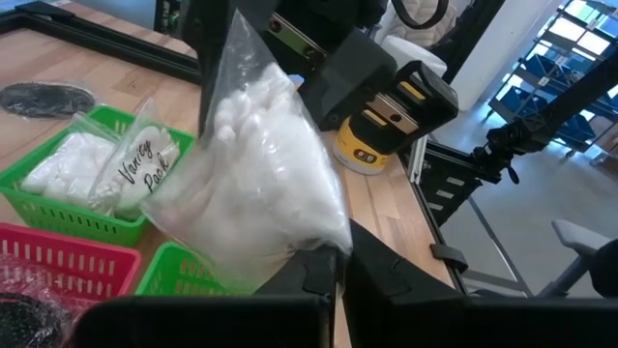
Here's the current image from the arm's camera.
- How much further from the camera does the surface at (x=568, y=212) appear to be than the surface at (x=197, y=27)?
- Close to 275.3 centimeters.
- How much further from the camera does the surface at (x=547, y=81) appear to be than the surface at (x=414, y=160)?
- Close to 294.8 centimeters.
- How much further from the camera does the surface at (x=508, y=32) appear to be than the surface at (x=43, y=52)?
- Close to 306.8 centimeters.
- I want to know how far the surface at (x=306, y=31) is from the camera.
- Depth: 15.6 centimeters.
